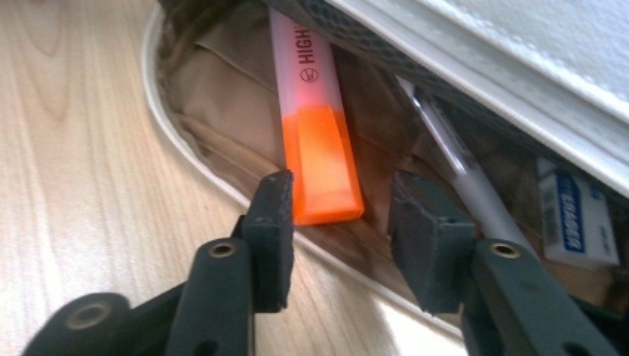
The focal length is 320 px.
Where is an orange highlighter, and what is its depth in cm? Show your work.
Location: (319, 149)
Edge pixels: (283, 120), (343, 110)
Size in the image = sqrt((343 - 283)^2 + (120 - 110)^2) = 61 px
Real size: about 2.1 cm
Distance from the camera = focal length * real size / size in the image = 320 * 2.1 / 61 = 11.0 cm
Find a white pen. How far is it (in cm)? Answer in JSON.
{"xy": [460, 178], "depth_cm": 12.4}
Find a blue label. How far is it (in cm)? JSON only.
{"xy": [574, 223], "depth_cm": 11.3}
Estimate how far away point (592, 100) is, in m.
0.06
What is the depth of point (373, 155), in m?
0.14
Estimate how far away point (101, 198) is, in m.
0.13
